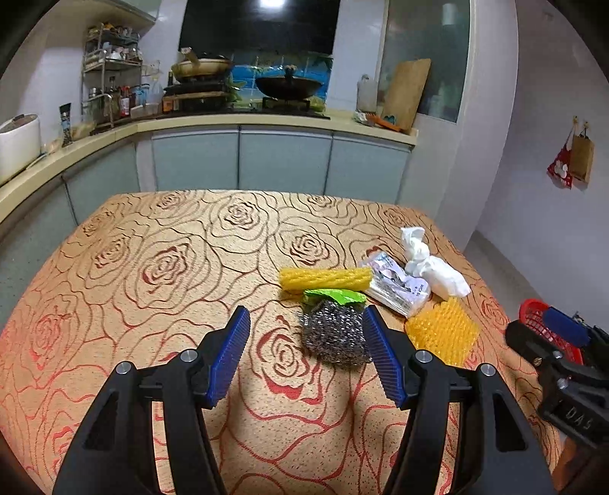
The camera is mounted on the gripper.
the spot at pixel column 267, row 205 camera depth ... 368 millimeters
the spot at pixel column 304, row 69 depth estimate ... 1065 millimeters
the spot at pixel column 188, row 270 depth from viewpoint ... 229 millimeters
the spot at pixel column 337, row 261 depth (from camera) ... 270 millimeters
